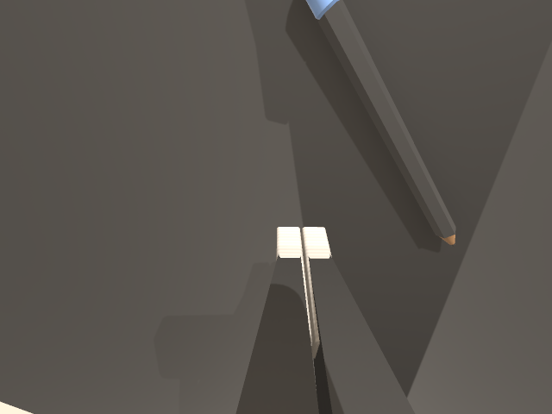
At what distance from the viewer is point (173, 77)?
95 mm

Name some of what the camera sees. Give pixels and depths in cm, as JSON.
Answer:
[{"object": "pencil", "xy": [382, 110], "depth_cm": 8.3}]

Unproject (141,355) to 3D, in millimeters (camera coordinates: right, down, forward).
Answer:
(-148, 165, 248)

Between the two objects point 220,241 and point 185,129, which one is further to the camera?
point 220,241

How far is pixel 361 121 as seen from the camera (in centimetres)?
9.4

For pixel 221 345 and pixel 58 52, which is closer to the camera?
pixel 58 52

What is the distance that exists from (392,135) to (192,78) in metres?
0.085

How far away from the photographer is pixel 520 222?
0.354 ft

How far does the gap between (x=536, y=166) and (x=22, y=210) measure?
287 mm

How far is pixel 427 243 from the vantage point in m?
0.121

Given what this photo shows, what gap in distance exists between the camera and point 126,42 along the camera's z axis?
0.091 m

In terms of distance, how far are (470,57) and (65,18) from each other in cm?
15.4

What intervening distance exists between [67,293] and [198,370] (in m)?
0.152

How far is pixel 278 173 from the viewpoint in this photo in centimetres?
11.2

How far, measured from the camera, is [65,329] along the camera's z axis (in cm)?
24.0

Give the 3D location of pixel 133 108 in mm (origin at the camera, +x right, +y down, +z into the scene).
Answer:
(-67, -46, 104)

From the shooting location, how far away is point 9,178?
138 millimetres

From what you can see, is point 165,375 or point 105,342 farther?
point 165,375
